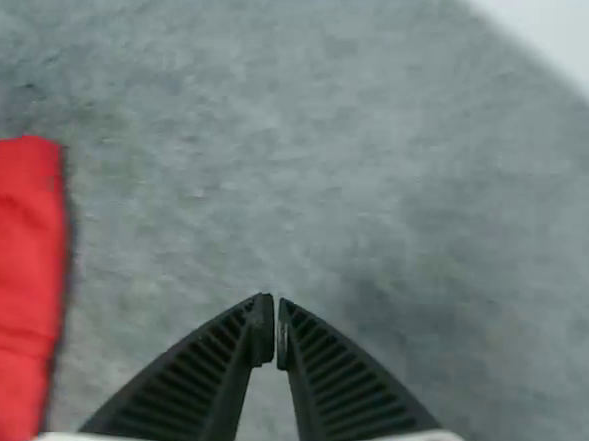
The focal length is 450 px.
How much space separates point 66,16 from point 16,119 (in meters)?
0.060

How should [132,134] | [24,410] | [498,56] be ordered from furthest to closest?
[498,56] > [132,134] > [24,410]

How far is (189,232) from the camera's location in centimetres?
22.5

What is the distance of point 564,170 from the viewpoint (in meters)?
0.285

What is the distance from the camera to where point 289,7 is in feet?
0.862

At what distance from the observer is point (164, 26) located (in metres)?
0.243

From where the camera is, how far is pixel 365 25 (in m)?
0.273

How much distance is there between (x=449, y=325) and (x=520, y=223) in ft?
0.259

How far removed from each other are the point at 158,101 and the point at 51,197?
0.070 metres

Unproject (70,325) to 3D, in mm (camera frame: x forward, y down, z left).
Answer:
(205, 47, 100)

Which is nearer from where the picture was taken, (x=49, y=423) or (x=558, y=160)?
(x=49, y=423)

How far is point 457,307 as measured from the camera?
25.0cm

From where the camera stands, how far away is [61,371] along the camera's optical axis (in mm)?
201

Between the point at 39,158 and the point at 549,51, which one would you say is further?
the point at 549,51

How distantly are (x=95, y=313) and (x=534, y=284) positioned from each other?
9.39 inches

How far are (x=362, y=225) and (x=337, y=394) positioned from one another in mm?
161

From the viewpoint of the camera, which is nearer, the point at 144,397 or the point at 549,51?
the point at 144,397

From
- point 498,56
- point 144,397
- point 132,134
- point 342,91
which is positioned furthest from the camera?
point 498,56

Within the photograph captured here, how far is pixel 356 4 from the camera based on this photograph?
10.79 inches

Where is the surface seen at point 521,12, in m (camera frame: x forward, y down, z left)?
(0.294, -0.136, -0.149)

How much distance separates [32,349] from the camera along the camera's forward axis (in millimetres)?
198

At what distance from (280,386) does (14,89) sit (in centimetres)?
19.2

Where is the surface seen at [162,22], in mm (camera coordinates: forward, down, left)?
(243, -105, 70)
